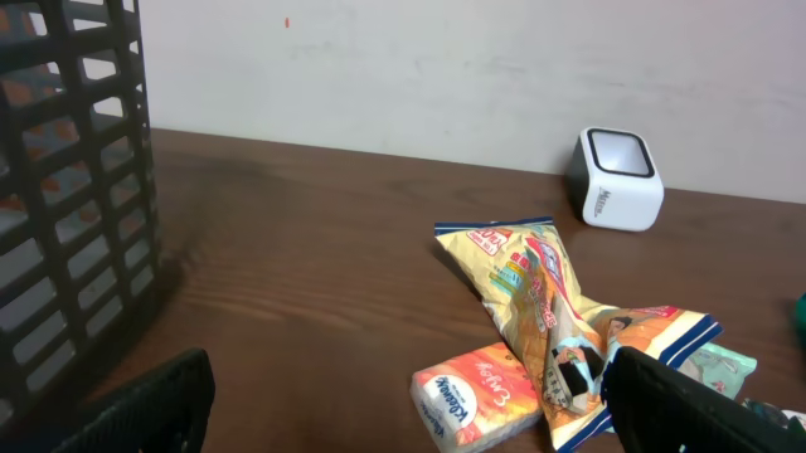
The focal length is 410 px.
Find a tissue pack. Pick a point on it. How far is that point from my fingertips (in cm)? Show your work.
Where the fingertips would meet: pixel (401, 372), depth ≈ 9.5 cm
Tissue pack: pixel (485, 393), depth ≈ 24.2 cm
Forward = object depth - fingertip depth = 24.2 - 9.5 = 14.7 cm
Right of the fingertips ≈ 4.8 cm
Down from the fingertips ≈ 6.5 cm
Straight-line distance = sqrt(forward^2 + right^2 + down^2) = sqrt(14.7^2 + 4.8^2 + 6.5^2) = 16.8 cm
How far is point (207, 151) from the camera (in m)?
0.562
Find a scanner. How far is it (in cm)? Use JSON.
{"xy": [618, 179], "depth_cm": 46.1}
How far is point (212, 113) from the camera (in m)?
0.602
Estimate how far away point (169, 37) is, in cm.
55.0
